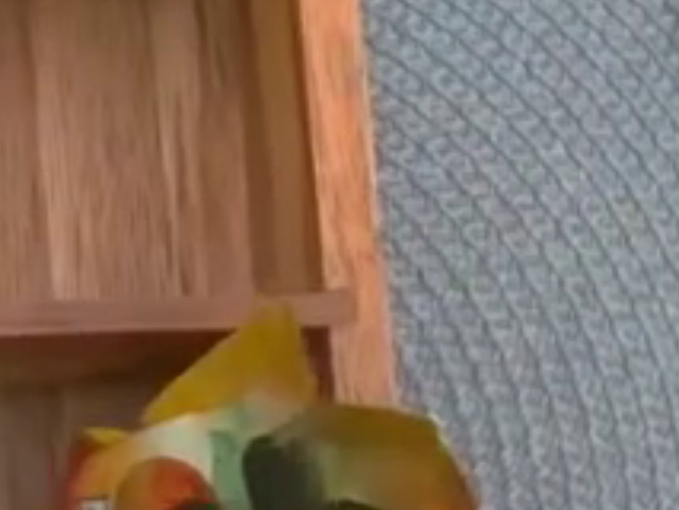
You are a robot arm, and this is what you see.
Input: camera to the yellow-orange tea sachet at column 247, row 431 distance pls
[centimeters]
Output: 11.0 cm.
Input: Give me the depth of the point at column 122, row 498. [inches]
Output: 4.2 in.
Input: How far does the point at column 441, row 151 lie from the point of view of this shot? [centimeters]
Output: 19.4 cm.
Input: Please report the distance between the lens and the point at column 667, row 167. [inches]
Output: 8.1 in.
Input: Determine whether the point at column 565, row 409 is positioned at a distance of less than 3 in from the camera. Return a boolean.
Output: False
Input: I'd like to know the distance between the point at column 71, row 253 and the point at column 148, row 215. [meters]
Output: 0.014 m.
